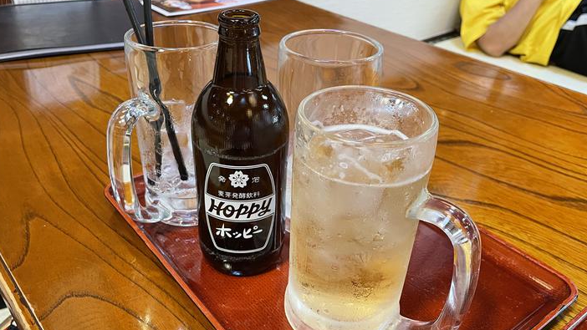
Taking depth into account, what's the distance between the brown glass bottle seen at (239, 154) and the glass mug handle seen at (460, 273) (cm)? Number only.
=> 16.8
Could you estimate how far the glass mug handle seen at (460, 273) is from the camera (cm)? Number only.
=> 48.1
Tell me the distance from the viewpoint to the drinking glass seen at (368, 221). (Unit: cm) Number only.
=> 47.7
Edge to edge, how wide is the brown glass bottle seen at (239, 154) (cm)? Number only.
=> 6.5
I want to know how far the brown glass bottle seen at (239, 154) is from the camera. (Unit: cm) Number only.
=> 52.3
